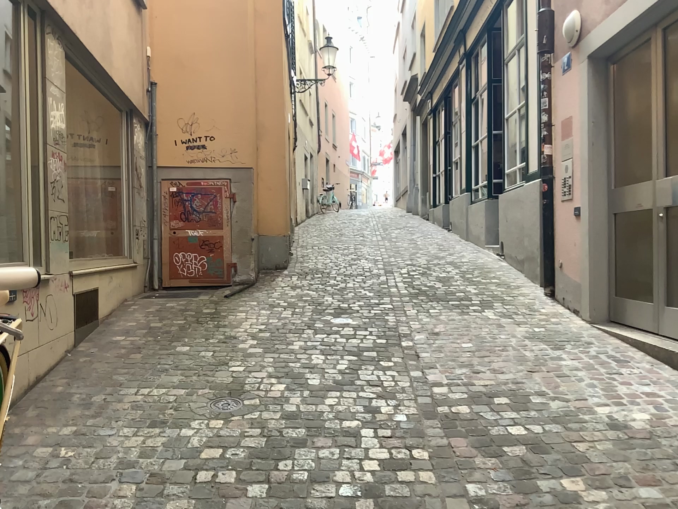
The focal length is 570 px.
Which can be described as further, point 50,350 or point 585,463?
point 50,350

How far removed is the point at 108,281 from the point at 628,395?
3.96 m

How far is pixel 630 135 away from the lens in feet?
14.4

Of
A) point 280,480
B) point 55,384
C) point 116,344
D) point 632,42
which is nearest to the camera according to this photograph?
point 280,480

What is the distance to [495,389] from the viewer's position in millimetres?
3215

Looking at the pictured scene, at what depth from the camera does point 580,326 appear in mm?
4699

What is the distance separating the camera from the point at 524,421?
9.09ft

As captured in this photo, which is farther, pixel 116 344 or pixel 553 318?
pixel 553 318

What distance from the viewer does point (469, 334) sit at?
4.42 metres

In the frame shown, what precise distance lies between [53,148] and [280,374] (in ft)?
6.64

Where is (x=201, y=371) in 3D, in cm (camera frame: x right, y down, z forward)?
(-82, 73, 353)

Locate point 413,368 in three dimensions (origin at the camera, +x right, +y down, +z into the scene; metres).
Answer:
(0.51, 0.73, 3.62)

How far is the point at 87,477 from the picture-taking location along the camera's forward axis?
2.26 m

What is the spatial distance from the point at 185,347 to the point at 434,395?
183cm

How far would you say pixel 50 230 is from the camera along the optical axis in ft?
11.6

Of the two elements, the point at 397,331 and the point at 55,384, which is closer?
the point at 55,384

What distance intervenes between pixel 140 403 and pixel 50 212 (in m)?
1.39

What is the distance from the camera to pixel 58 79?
3.68 metres

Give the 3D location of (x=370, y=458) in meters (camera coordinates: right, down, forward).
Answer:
(0.16, 0.87, 2.42)

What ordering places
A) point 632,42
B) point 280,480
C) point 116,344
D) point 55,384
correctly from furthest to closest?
point 632,42, point 116,344, point 55,384, point 280,480

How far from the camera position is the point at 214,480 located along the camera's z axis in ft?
7.38

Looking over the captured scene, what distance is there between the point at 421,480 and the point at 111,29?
4407mm

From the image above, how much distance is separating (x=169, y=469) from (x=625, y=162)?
4.02 metres
